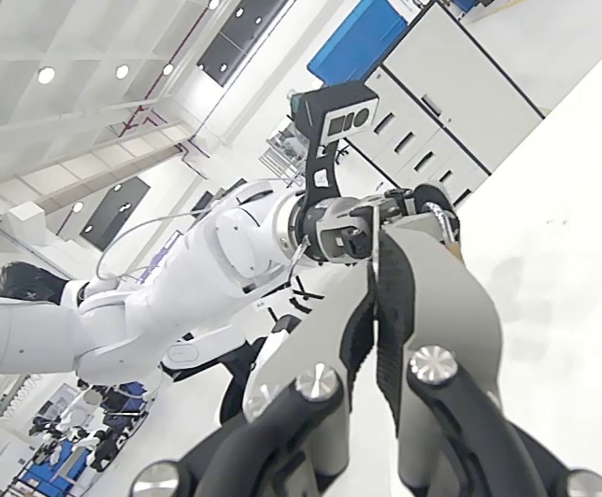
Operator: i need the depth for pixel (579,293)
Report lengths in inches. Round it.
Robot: around 12 inches
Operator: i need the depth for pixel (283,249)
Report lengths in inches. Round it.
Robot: around 17 inches
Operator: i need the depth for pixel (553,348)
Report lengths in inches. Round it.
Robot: around 12 inches
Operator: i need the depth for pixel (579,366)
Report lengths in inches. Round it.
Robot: around 11 inches
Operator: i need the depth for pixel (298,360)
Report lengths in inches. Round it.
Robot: around 4 inches
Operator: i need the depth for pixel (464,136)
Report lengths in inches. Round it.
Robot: around 82 inches
